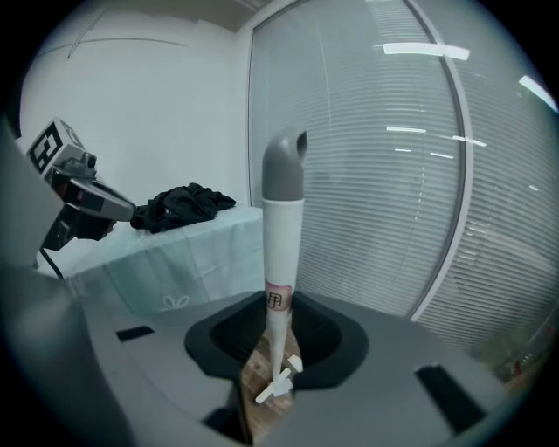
How far is the white broom handle seen at (282, 253) located from pixel (273, 230) in cm?
1.6
What is the depth value of the white broom handle seen at (282, 253) in cm?
8.1
I wonder if pixel (326, 260) is further away from the camera than the grey cap seen at (286, 164). (Y/N)
Y
How far from the camera would you say pixel (170, 211) is in cm?
44.7
Can you tell how far pixel (182, 178) is from the camera in cm?
68.9
How far apart, point to point, are pixel (326, 260) and the grey cap seen at (286, 164) in cm?
66.8
Answer this for the image: pixel (273, 230) closer to the camera than pixel (395, 188)? (Y/N)
Y
